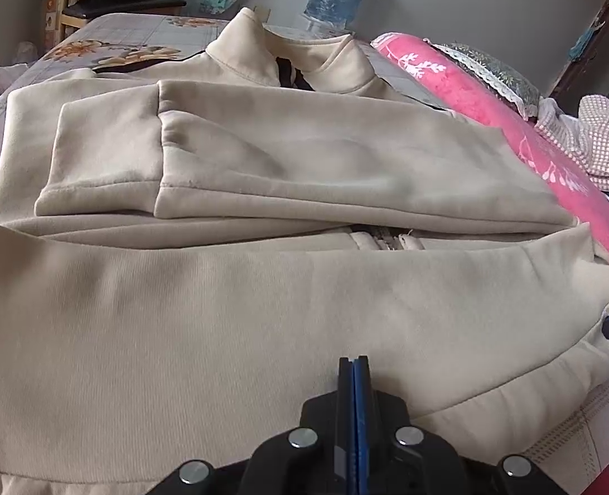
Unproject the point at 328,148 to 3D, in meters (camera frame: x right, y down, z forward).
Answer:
(0.015, -0.064, 0.217)

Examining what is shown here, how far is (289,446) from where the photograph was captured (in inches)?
2.88

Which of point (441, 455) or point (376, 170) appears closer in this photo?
point (441, 455)

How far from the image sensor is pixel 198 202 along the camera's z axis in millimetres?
144

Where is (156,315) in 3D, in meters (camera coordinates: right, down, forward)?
(-0.053, 0.023, 0.113)

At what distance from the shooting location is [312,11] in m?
1.423

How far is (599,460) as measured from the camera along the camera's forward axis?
11.7 centimetres

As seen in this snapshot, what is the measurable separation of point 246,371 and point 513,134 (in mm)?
473

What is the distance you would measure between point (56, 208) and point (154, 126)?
0.233 ft

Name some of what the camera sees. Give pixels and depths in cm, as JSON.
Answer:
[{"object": "large beige zip jacket", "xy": [243, 270], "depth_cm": 13.5}, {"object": "checked cloth", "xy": [594, 136], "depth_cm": 51.0}]

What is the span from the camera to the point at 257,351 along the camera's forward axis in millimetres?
115

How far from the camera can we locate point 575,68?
1.613 meters

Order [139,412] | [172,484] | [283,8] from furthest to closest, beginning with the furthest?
[283,8]
[139,412]
[172,484]

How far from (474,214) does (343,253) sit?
0.347ft

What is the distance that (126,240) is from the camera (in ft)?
0.426

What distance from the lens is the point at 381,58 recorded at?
54.2 cm

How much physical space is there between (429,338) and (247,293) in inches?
3.15

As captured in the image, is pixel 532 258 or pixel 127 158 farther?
pixel 532 258
